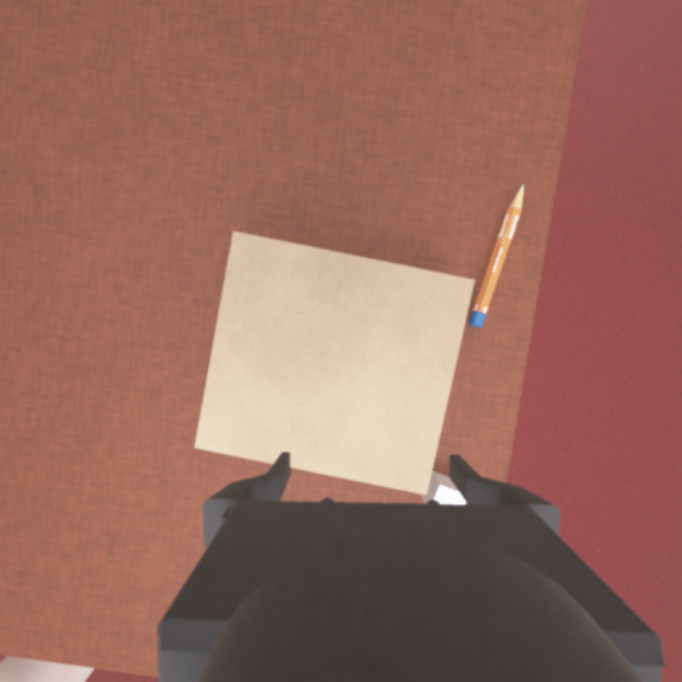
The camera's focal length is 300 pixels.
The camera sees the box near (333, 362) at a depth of 20 cm.
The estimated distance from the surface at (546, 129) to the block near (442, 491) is 30 cm.
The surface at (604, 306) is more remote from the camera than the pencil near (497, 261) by 63 cm.
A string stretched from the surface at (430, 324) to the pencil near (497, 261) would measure 10 cm.
